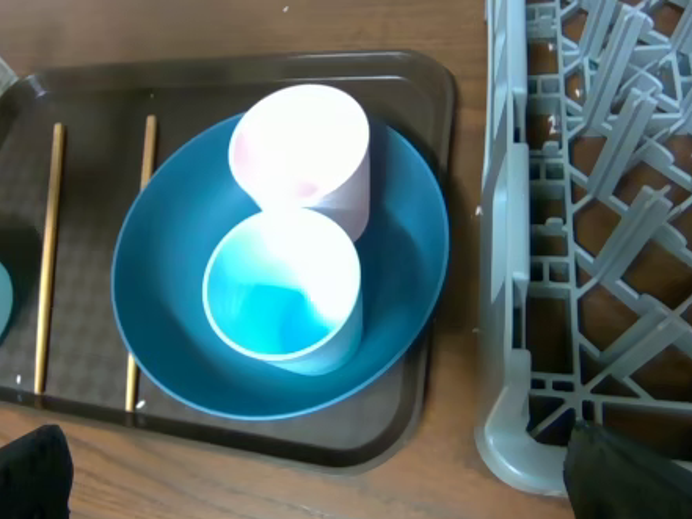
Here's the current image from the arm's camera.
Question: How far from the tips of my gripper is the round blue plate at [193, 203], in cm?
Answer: 27.7 cm.

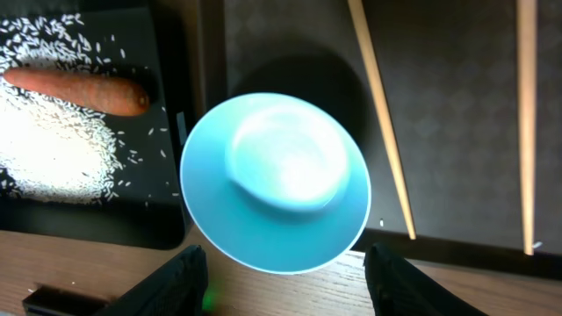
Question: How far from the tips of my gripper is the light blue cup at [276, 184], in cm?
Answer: 12.5 cm.

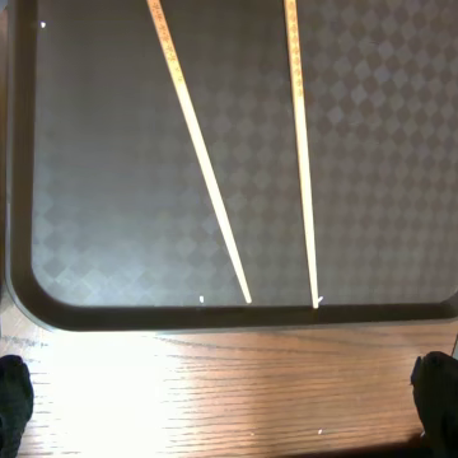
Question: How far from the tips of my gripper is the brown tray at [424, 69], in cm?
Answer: 32.9 cm.

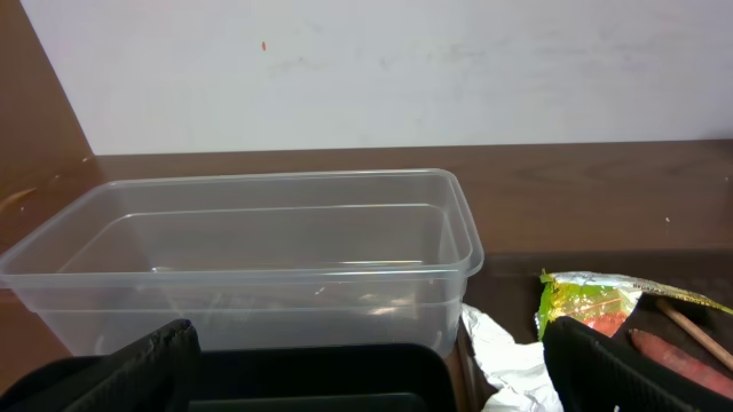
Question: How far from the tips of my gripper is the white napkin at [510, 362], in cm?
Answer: 19.7 cm.

